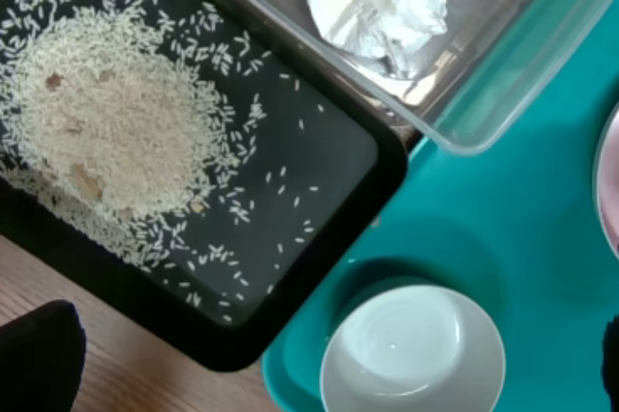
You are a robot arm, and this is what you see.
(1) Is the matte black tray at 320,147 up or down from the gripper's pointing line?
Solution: down
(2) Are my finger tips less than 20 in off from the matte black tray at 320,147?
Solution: yep
